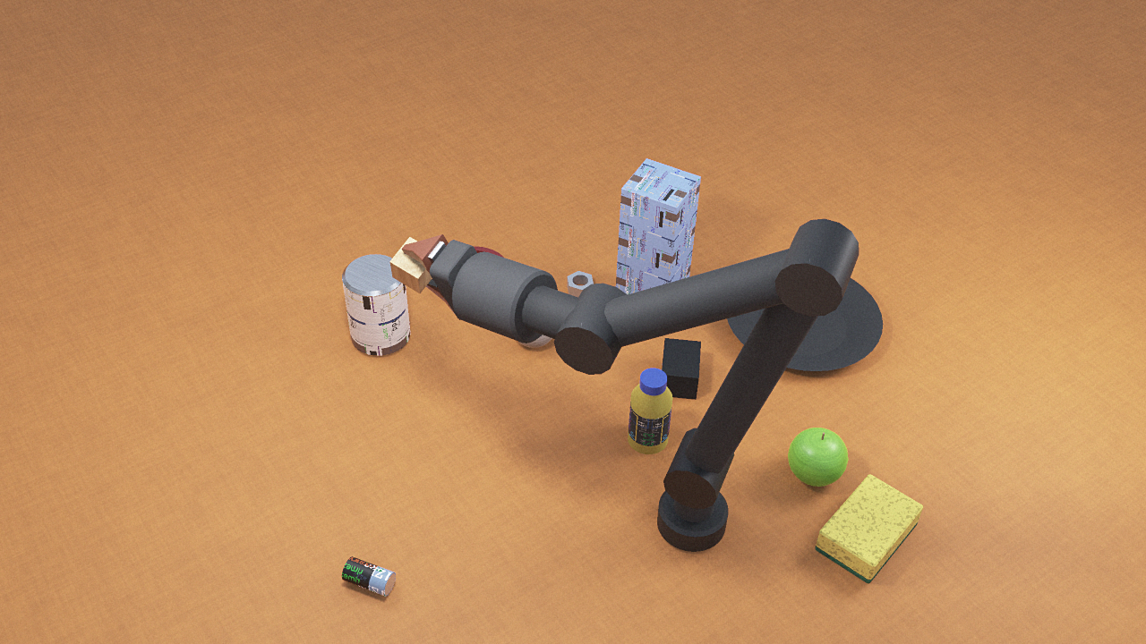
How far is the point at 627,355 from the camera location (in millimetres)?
1556

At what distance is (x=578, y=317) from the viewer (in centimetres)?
111.4

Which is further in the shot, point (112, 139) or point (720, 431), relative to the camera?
point (112, 139)

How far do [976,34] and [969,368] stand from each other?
2.623 feet

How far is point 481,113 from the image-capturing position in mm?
1917

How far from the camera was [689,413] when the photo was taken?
58.63 inches

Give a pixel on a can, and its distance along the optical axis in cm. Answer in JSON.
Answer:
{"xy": [375, 306], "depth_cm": 148.1}

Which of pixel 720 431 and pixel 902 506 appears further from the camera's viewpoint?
pixel 902 506

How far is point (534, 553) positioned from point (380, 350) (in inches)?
13.65

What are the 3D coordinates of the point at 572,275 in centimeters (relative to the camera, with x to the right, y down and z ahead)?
(-0.1, -6.0, 163.3)

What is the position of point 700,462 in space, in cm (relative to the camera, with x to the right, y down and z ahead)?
(12.9, 14.2, 126.3)

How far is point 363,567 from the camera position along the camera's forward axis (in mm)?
1295

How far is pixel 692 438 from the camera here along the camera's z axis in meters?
1.269

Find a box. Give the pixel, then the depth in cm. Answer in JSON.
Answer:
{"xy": [681, 367], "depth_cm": 148.9}

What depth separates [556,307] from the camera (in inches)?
44.98

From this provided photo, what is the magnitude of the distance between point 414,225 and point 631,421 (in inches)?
18.98

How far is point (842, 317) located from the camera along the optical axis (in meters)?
1.606

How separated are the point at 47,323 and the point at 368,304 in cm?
43.2

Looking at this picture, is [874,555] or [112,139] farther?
[112,139]
